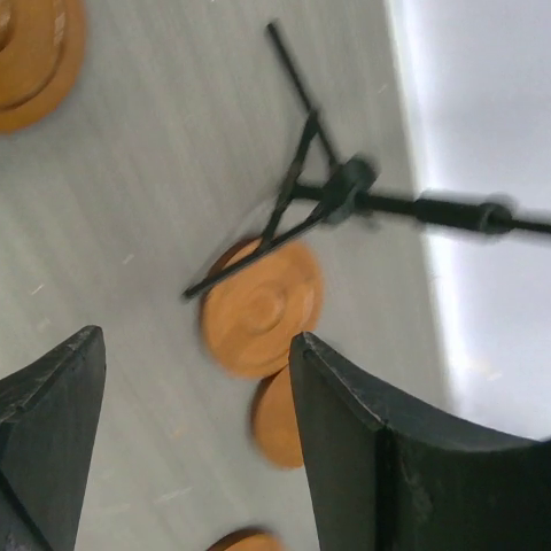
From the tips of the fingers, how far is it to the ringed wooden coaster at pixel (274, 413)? 11.0 inches
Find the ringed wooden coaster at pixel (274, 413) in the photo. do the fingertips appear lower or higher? higher
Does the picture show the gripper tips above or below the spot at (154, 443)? above
